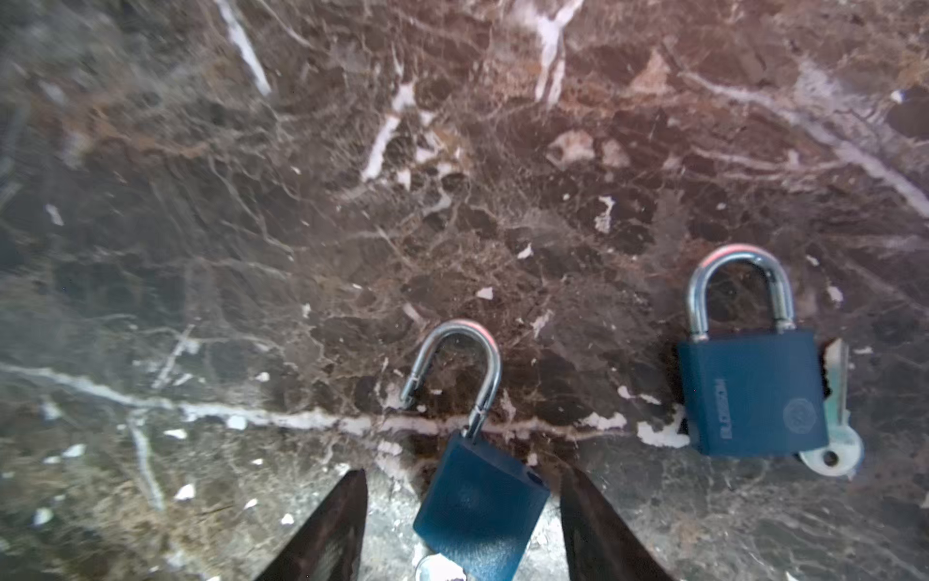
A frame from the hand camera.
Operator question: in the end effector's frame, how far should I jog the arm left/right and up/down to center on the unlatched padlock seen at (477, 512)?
The sideways and vertical offset from the gripper's axis to the unlatched padlock seen at (477, 512) is 0.3 inches right and 0.8 inches down.

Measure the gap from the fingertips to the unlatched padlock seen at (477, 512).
The unlatched padlock seen at (477, 512) is located 0.9 inches from the end effector's fingertips.

